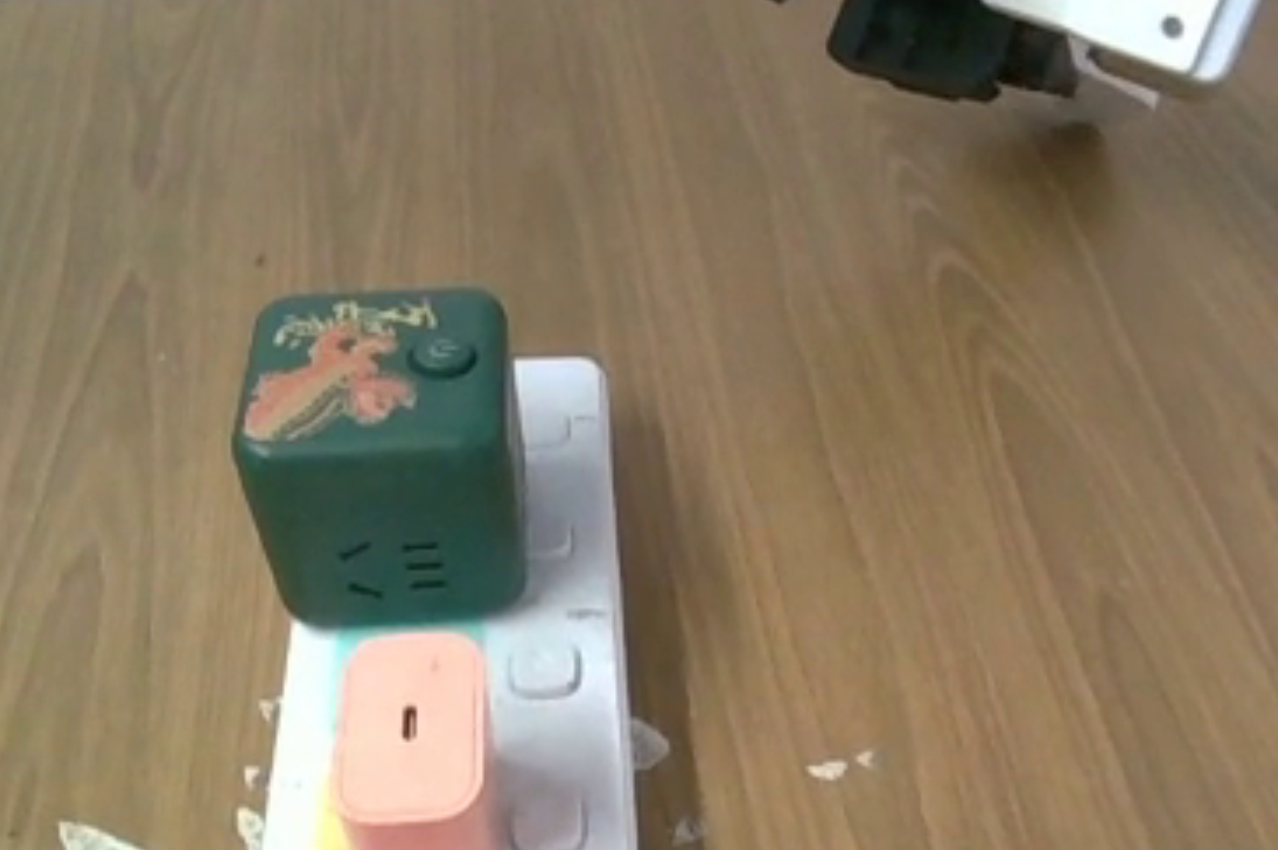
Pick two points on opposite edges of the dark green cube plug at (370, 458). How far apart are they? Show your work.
True span ~ 5.7 cm
Opposite edges: (239, 465), (519, 452)
Apparent span = sqrt((519 - 239)**2 + (465 - 452)**2) = 280 px
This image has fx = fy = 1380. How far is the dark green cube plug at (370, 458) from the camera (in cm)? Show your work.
Depth = focal length * true span / apparent span = 1380 * 5.7 / 280 = 28.1 cm
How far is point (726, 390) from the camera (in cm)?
43.6
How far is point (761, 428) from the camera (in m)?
0.425
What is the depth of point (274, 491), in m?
0.285
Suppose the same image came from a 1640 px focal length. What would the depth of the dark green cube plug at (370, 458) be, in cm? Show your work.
Depth = focal length * true span / apparent span = 1640 * 5.7 / 280 = 33.4 cm
